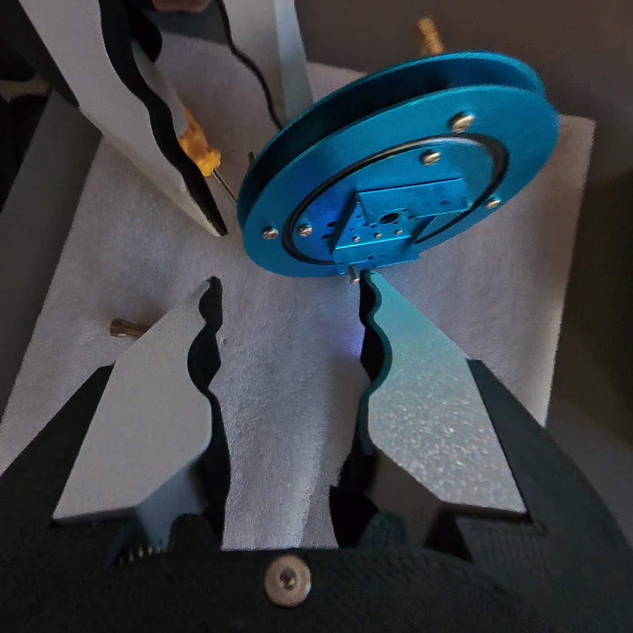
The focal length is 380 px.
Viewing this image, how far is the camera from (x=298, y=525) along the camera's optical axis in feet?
0.646

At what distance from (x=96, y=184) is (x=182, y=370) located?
0.190 meters

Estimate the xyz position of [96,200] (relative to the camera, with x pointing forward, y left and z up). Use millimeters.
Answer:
(219, 132, 68)

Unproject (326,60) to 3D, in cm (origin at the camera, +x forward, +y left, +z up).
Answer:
(23.7, -0.4, 15.7)

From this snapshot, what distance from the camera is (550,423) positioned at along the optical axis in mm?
210

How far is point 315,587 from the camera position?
50mm

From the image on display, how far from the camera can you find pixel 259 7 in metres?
0.115

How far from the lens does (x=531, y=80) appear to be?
11.1 centimetres

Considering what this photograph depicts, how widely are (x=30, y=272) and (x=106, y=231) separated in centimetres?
5.1

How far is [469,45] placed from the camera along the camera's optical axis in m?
0.240

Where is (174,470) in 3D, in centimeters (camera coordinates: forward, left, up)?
(6.7, 2.6, -2.7)

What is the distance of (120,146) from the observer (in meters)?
0.135

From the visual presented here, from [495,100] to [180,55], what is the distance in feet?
0.697

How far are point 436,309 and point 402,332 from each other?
11.8cm

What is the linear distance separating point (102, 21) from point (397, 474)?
0.506ft

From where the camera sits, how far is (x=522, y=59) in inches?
9.42

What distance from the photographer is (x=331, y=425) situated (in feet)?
0.671
